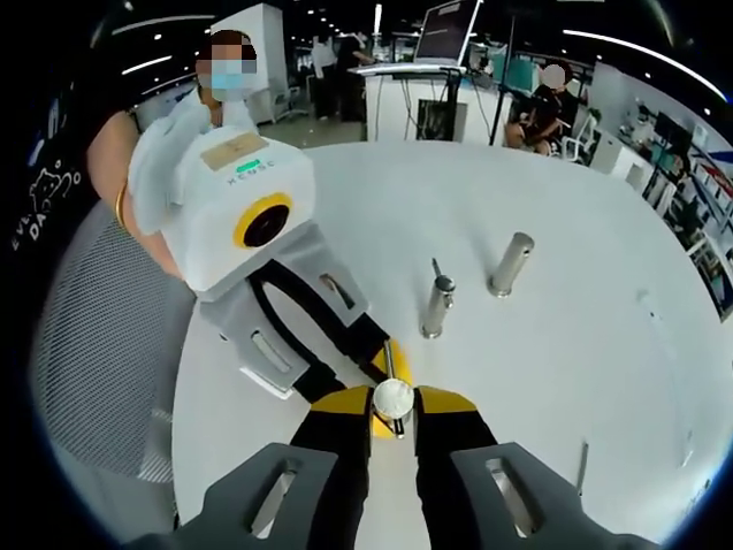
What depth would a depth sensor at the camera report for the spot at pixel (436,356)? (in centimeters) Return JSON.
=> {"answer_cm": 17.4}
Is the spot at pixel (276,134) nearer the camera than the spot at pixel (183,290), or is it the reverse? Return JSON.
=> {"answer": "spot at pixel (183,290)"}
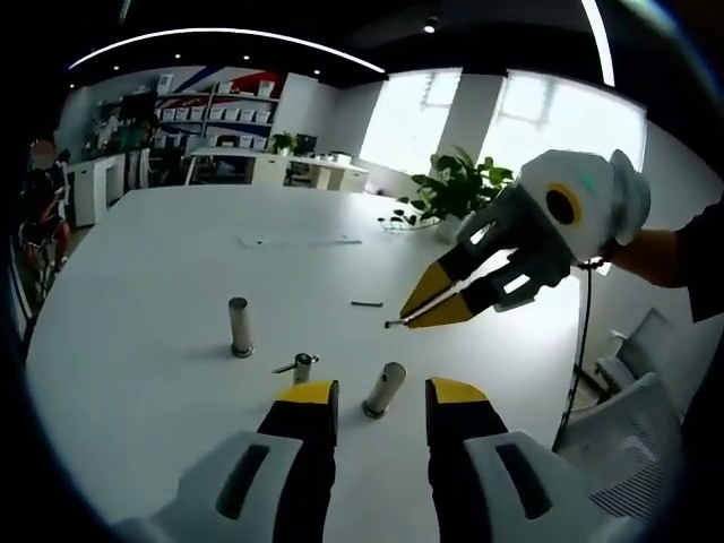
What depth would a depth sensor at the camera report for the spot at pixel (422,287)? (in centimeters) Return JSON.
=> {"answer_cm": 16.8}
Is the spot at pixel (492,127) nearer the camera than the spot at pixel (393,175), or is it the reverse? Return JSON.
=> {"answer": "spot at pixel (492,127)"}
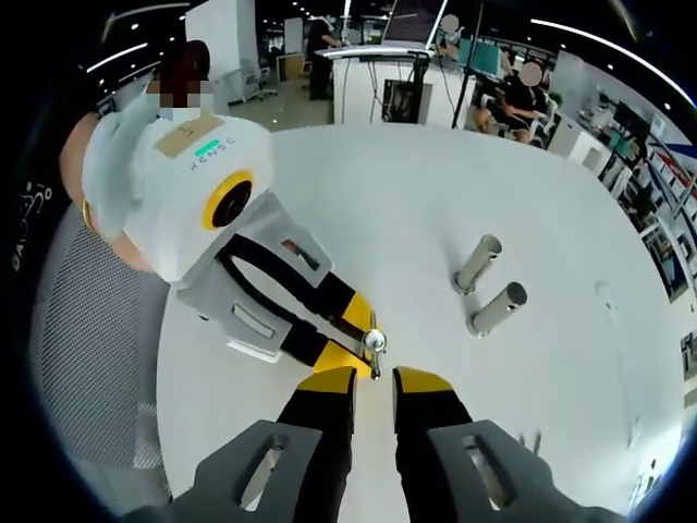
What depth would a depth sensor at the camera report for the spot at pixel (233,102)? (in centimeters) Return JSON.
=> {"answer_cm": 272.5}
Is the spot at pixel (253,168) nearer the camera than the spot at pixel (316,363), or is it the reverse? Return JSON.
=> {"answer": "spot at pixel (253,168)"}
